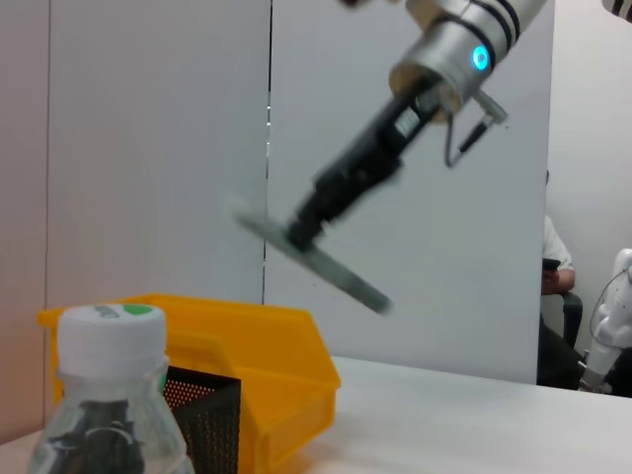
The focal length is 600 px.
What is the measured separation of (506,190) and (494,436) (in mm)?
350

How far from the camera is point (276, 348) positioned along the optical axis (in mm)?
554

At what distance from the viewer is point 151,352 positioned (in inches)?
7.31

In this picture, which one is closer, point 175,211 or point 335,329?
point 175,211

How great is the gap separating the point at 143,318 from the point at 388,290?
71.0cm

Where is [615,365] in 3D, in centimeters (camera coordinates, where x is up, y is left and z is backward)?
(-38.7, -93.3, -185.4)

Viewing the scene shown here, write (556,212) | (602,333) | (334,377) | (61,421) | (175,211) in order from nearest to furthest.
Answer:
1. (61,421)
2. (334,377)
3. (175,211)
4. (602,333)
5. (556,212)

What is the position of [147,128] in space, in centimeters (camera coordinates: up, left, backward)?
(12.8, 18.8, -70.0)

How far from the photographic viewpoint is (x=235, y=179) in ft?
2.85

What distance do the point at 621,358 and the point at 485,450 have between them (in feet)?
5.01

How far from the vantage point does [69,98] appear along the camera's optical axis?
59.8cm

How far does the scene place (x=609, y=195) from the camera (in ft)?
7.82

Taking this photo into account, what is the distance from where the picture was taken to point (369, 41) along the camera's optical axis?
87.3 cm

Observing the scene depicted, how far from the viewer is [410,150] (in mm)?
855

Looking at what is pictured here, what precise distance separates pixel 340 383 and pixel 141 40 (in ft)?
1.45

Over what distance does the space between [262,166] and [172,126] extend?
0.22 metres

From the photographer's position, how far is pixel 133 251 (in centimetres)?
68.6

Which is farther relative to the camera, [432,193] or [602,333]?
[602,333]

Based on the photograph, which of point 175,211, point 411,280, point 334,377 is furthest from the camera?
point 411,280

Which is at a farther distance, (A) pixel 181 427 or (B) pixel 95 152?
(B) pixel 95 152

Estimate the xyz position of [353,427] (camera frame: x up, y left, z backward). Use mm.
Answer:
(-188, -43, -603)

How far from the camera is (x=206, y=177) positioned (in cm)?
80.5
